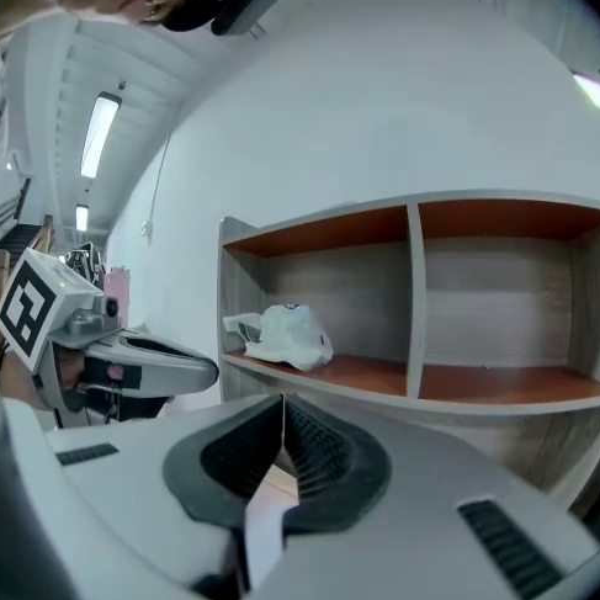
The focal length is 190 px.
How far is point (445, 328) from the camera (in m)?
0.241
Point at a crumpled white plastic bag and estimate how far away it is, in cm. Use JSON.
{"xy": [283, 336], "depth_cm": 25.3}
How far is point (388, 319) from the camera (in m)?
0.292
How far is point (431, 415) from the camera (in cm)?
24.2
